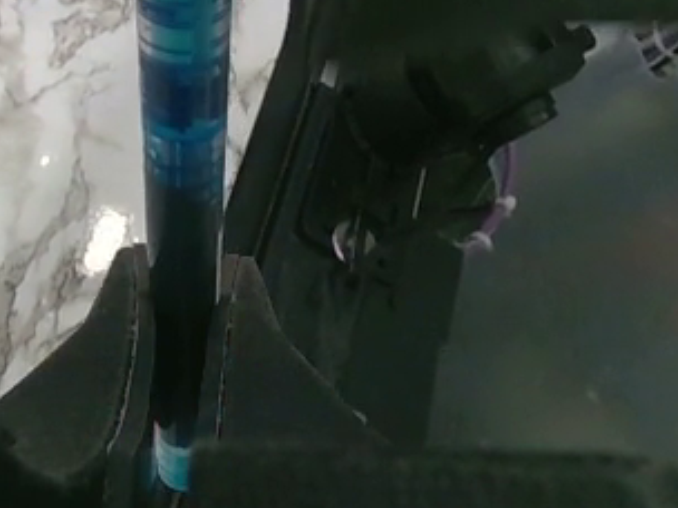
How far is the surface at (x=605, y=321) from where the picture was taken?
Somewhere near 24.6 in.

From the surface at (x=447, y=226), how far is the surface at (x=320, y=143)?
It comes to 4.0 in.

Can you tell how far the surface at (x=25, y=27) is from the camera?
I'd estimate 16.7 in.

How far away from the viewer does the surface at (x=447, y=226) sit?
The surface at (x=447, y=226) sits about 22.0 in away.

